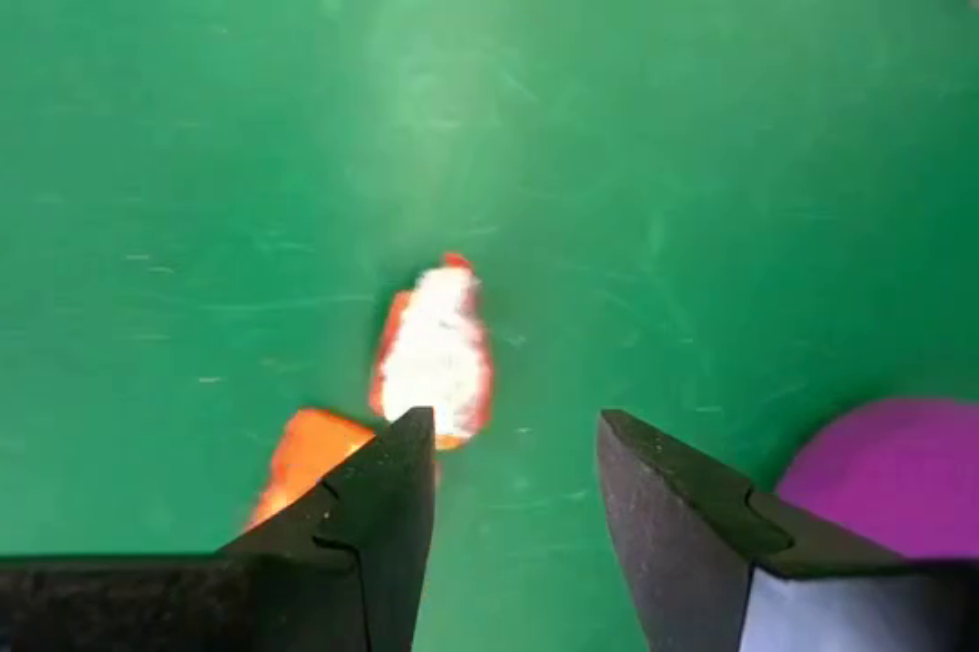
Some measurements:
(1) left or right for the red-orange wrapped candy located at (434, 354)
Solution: Relative to the gripper, the red-orange wrapped candy located at (434, 354) is on the left.
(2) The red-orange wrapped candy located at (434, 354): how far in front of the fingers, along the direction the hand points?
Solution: Measured along the approach axis, the fingertips are short of the red-orange wrapped candy located at (434, 354) by 76 millimetres.
